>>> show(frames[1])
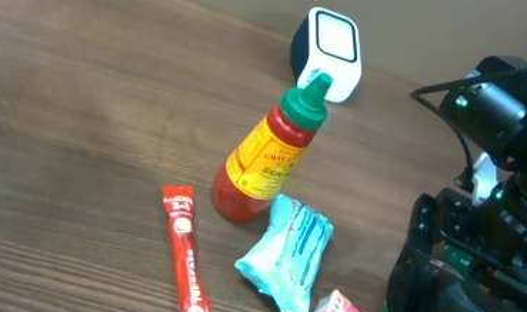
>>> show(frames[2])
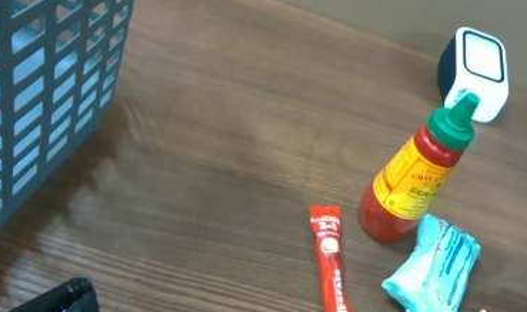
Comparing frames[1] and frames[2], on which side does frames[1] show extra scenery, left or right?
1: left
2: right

2

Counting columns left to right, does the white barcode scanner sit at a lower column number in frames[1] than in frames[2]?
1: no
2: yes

2

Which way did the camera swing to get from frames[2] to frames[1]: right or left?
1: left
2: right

2

